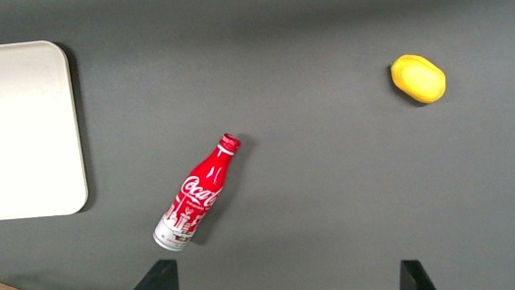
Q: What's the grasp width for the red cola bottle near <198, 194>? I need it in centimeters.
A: 5.4 cm.
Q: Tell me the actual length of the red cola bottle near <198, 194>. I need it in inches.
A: 7.7 in.
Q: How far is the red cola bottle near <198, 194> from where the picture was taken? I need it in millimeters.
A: 544 mm.
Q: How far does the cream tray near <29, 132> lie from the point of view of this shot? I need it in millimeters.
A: 586 mm.
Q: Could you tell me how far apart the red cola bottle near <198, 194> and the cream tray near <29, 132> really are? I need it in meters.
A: 0.295 m.
